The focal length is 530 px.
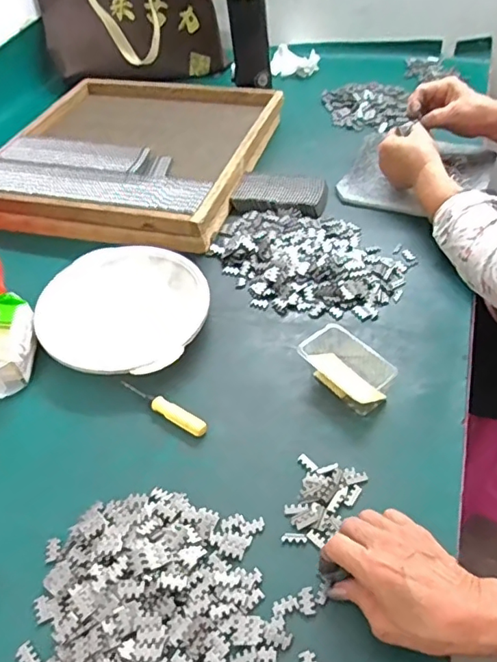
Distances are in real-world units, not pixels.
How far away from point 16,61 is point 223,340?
83.5 centimetres

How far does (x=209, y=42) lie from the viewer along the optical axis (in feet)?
3.694

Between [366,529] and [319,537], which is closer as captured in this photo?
[366,529]

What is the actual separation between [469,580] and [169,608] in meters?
0.238

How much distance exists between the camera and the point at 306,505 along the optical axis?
1.553ft

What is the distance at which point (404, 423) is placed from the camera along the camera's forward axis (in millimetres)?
528

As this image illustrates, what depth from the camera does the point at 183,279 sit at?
71.3cm

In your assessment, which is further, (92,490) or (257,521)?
(92,490)

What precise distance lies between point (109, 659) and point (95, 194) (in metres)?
0.601

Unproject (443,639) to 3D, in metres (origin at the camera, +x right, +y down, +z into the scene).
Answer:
(0.133, 0.211, 0.333)

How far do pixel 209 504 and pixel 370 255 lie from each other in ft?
1.300

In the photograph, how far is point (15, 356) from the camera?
60.8 centimetres

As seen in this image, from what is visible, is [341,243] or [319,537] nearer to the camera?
[319,537]

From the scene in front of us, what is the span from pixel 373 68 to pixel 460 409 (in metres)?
0.826

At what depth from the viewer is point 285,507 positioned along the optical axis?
0.479m

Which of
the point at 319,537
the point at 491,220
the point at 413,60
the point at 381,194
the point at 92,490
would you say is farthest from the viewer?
the point at 413,60

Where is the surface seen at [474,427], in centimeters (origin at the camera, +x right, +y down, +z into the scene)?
(40.7, 17.4, 90.8)

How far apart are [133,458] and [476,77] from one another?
948mm

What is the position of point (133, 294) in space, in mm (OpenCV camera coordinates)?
(-144, -44, 707)

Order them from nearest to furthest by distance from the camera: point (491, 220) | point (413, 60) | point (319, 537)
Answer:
point (319, 537) < point (491, 220) < point (413, 60)

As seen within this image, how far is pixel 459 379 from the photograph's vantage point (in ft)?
1.809

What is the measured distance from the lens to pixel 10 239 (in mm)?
833

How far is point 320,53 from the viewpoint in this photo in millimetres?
1109
